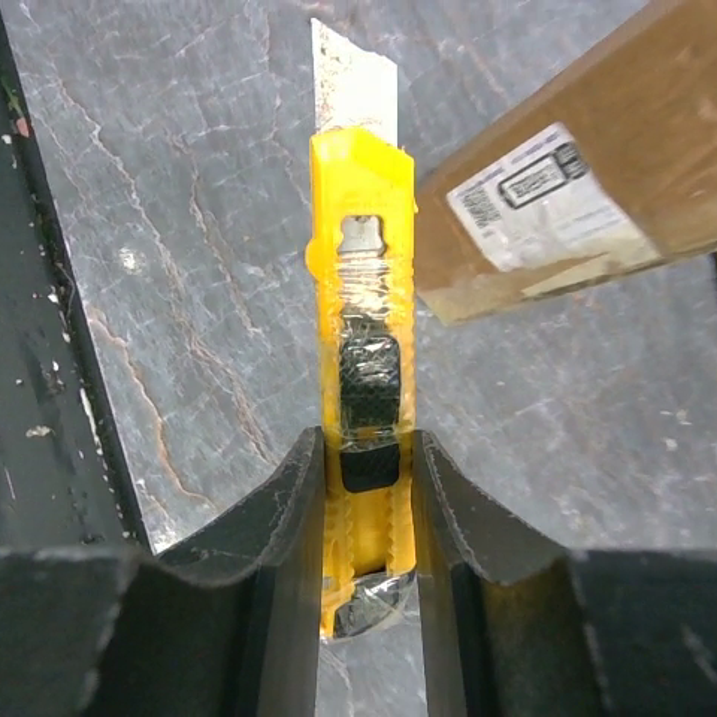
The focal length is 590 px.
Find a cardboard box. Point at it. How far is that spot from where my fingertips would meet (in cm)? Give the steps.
Where the fingertips would meet: pixel (370, 441), depth ≈ 14.9 cm
Cardboard box: pixel (701, 133), depth ≈ 16.6 cm
Forward = object depth - fingertip depth = 16.6 - 14.9 = 1.7 cm
Right of the fingertips ≈ 9.5 cm
Down from the fingertips ≈ -8.6 cm
Straight-line distance = √(forward² + right² + down²) = √(1.7² + 9.5² + (-8.6)²) = 12.9 cm
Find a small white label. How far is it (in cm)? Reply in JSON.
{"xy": [535, 209], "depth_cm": 23.0}
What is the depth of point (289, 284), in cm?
31.7
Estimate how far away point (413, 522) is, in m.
0.140
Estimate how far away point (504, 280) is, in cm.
27.8
